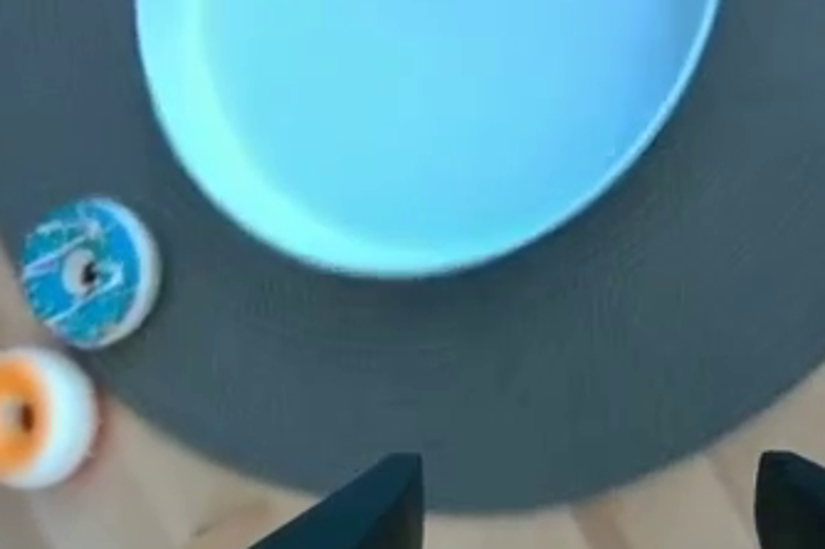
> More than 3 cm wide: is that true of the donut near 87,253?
Yes.
